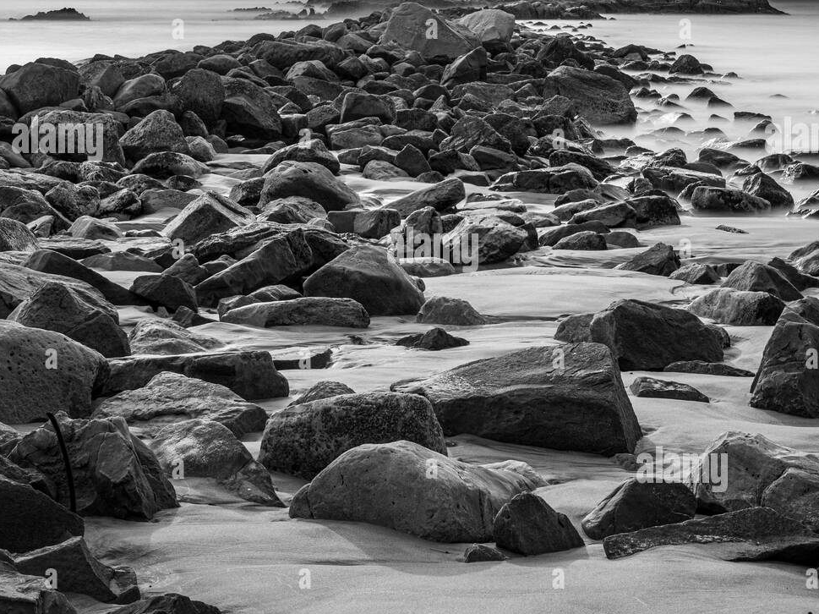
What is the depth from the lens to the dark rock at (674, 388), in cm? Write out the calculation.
Edge pixels: (629, 389), (708, 396)
True size across the line of sight ~ 33.4 cm
Size in the image = sqrt((708 - 629)**2 + (396 - 389)**2) = 79 px
Focal length ~ 1230 px
Depth = focal length * true size / size in the image = 1230 * 33.4 / 79 = 520.0 cm
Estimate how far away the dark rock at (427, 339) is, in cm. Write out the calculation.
Edge pixels: (395, 341), (469, 341)
True size across the line of sight ~ 36.7 cm
Size in the image = 469 - 395 = 74 px
Depth = focal length * true size / size in the image = 1230 * 36.7 / 74 = 610.0 cm
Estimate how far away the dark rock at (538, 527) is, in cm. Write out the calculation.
Edge pixels: (492, 538), (583, 539)
True size across the line of sight ~ 25.7 cm
Size in the image = sqrt((583 - 492)**2 + (539 - 538)**2) = 91 px
Depth = focal length * true size / size in the image = 1230 * 25.7 / 91 = 347.4 cm
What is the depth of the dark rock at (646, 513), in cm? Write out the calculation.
Edge pixels: (581, 524), (696, 498)
True size across the line of sight ~ 35.4 cm
Size in the image = sqrt((696 - 581)**2 + (524 - 498)**2) = 118 px
Depth = focal length * true size / size in the image = 1230 * 35.4 / 118 = 369.0 cm
